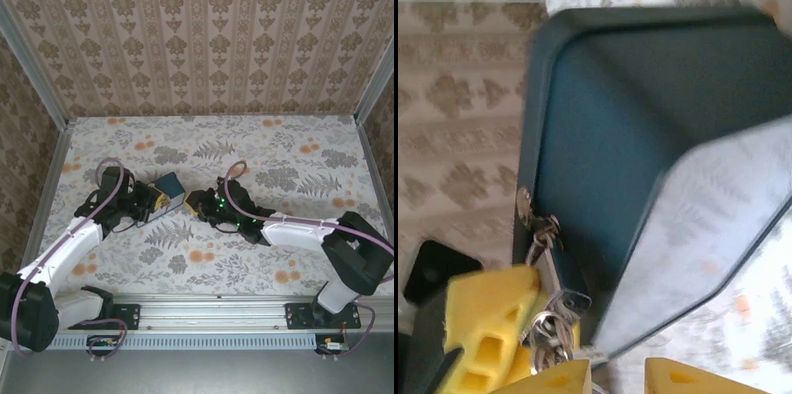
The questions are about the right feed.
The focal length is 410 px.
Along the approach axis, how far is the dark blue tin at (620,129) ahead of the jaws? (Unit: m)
0.053

